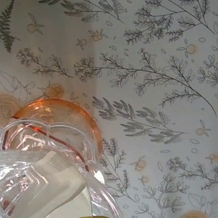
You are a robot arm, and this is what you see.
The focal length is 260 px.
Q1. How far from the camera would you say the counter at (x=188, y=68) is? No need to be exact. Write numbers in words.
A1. Twenty-eight centimetres

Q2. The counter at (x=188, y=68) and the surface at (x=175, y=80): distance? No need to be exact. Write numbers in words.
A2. Two centimetres

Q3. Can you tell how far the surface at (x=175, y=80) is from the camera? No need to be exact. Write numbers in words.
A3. Twenty-eight centimetres

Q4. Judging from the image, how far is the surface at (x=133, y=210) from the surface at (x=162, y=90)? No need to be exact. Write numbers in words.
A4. Fifteen centimetres

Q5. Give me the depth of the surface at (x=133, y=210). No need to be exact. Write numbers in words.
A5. Thirty-one centimetres

